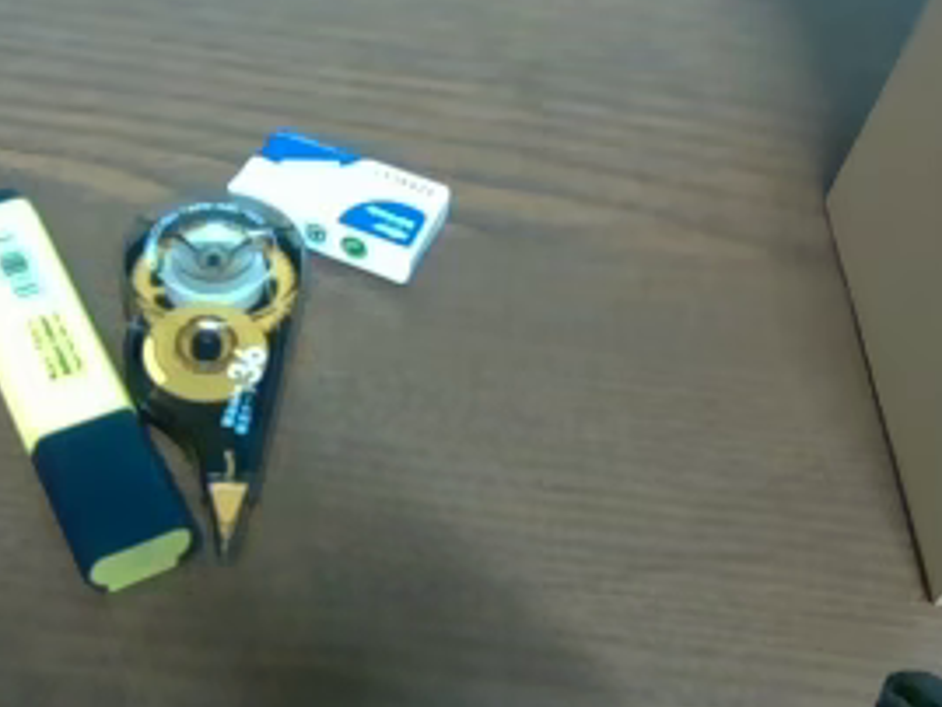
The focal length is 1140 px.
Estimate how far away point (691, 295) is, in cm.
30.8
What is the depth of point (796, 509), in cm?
26.5
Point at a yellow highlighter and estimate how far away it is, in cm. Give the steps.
Location: (120, 509)
Edge pixels: (11, 408), (110, 364)
Apparent size = √((110 − 11)² + (408 − 364)²) = 108 px
True size ≈ 2.4 cm
Depth = focal length × true size ÷ apparent size = 1140 × 2.4 ÷ 108 = 25.3 cm
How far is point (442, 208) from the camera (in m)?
0.303
